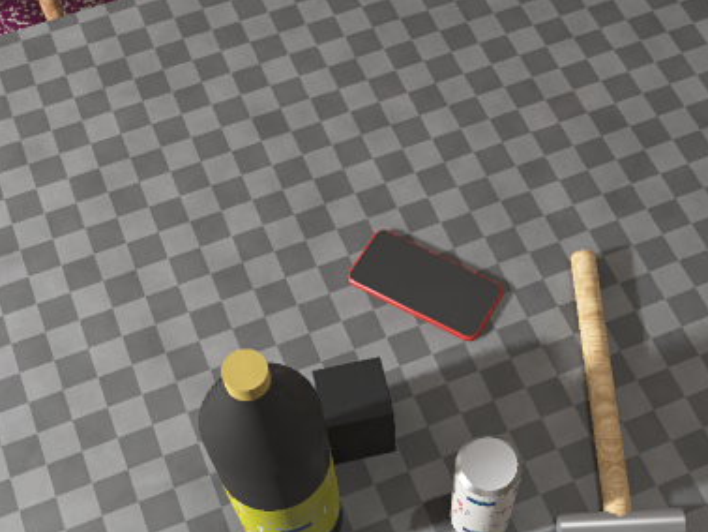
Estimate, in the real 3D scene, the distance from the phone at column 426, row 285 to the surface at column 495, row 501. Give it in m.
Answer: Approx. 0.290m
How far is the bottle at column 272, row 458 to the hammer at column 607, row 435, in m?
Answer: Approx. 0.367m
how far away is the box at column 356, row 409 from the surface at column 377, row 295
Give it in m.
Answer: Approx. 0.181m
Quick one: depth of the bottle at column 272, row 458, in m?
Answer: Approx. 0.714m
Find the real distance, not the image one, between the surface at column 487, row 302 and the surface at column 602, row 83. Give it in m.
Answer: Approx. 0.314m
